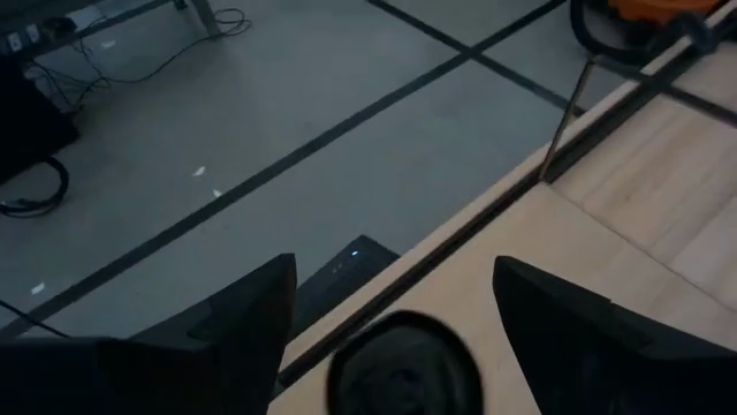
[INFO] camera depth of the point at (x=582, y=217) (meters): 0.3
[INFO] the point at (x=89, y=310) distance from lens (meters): 1.3
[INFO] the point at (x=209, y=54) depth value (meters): 2.1
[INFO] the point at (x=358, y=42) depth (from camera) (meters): 2.1
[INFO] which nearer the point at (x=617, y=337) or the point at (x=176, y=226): point at (x=617, y=337)
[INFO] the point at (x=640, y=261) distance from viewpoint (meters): 0.3
